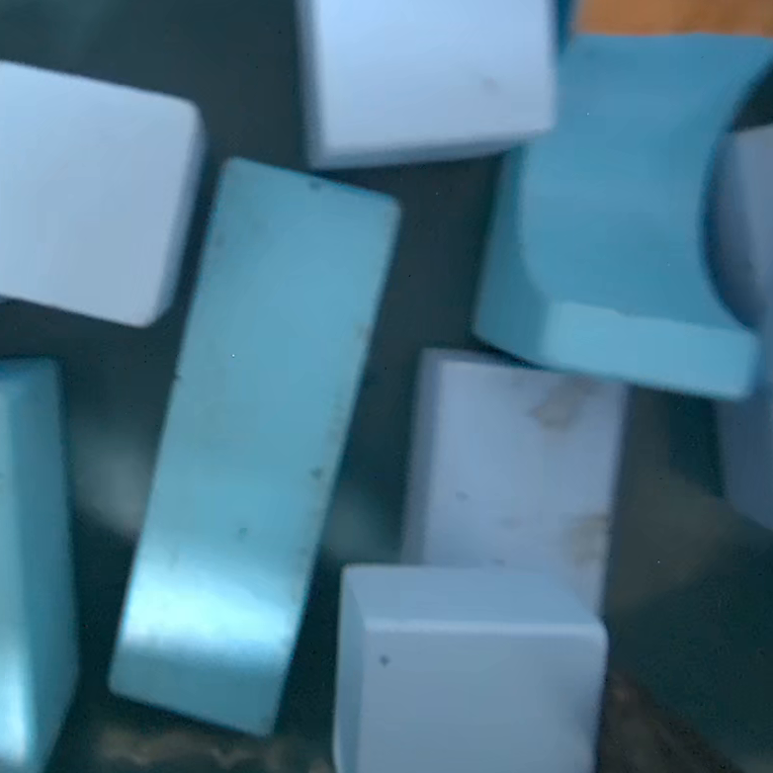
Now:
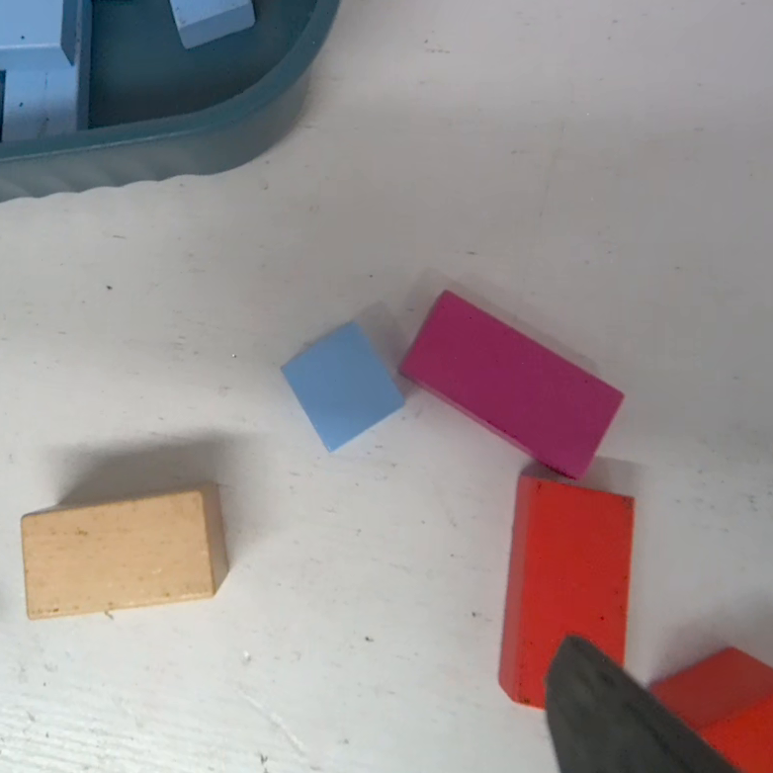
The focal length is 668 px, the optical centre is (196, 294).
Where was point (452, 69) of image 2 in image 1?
out of view
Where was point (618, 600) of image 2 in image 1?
out of view
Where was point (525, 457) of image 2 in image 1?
out of view
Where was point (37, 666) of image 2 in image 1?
out of view
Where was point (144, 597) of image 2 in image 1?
out of view
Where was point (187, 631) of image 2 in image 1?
out of view
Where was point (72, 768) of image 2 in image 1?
out of view
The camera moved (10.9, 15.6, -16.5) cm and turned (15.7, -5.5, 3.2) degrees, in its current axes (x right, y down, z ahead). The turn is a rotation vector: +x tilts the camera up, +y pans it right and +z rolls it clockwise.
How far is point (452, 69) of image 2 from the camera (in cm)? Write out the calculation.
In image 1: out of view, so can't triangulate
Depth ≈ 24.4 cm
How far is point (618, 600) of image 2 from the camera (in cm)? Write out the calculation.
In image 1: out of view, so can't triangulate
Depth ≈ 19.5 cm
